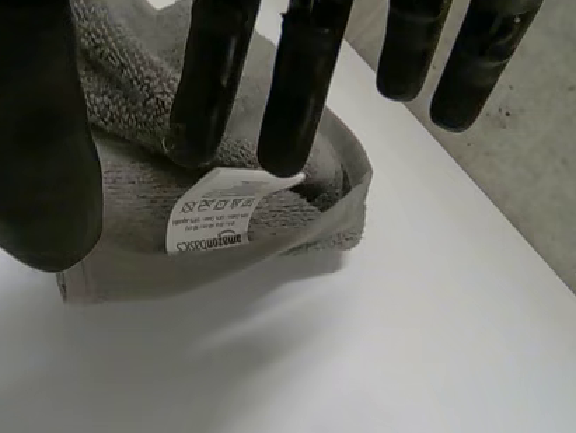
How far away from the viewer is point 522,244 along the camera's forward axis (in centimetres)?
64.2

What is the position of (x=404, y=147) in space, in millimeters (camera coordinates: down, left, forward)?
(-72, -122, 606)

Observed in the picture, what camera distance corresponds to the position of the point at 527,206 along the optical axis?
2.176 feet

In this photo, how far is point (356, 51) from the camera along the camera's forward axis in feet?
2.436

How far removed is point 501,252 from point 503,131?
0.558ft

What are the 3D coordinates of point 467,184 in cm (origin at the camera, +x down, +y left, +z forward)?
(-3.6, -20.6, 66.2)

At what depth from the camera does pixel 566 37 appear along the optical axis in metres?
0.625

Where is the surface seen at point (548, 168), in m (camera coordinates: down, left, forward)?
(-0.052, -0.290, 0.648)

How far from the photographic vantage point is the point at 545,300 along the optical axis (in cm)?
56.2

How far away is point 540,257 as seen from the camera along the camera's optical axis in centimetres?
65.0

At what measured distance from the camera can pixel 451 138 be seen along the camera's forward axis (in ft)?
2.279

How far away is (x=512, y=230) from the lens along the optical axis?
0.648 metres

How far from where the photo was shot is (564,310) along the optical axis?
0.578 meters
